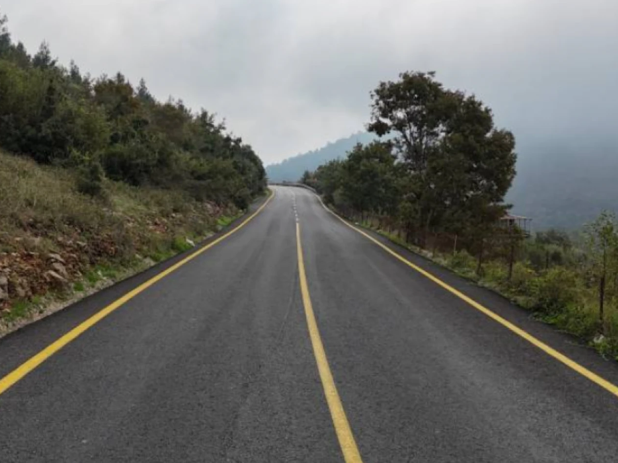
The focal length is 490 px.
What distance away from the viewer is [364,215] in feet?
157

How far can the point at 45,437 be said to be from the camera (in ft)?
12.4

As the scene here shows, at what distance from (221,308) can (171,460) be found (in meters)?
4.78

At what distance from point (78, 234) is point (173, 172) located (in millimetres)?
16692

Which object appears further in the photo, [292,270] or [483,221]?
[483,221]

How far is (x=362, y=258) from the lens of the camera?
16530 mm

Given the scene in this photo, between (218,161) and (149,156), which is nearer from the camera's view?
(149,156)

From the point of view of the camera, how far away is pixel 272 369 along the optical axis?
542cm

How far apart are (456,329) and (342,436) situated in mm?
3937

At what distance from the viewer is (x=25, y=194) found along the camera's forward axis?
11.5 metres

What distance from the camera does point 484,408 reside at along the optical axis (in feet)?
15.1

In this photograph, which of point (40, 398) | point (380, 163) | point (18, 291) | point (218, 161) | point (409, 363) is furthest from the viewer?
point (380, 163)

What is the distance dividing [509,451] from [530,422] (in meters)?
0.65

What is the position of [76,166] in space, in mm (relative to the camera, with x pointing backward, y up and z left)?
(-18115, 2379, 8496)

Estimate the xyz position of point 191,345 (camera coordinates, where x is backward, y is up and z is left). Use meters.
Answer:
(-6.21, -1.43, 1.47)

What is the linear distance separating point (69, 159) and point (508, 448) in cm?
1834

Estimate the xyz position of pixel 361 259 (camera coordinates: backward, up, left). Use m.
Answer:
(-16.09, -0.92, -1.71)

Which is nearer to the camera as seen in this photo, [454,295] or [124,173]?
[454,295]

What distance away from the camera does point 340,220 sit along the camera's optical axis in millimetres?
44162

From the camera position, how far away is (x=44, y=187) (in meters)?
13.3

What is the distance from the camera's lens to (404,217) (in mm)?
26747

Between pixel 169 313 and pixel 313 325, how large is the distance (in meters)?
2.30

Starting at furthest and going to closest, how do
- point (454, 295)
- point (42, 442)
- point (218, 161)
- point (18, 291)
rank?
point (218, 161)
point (454, 295)
point (18, 291)
point (42, 442)
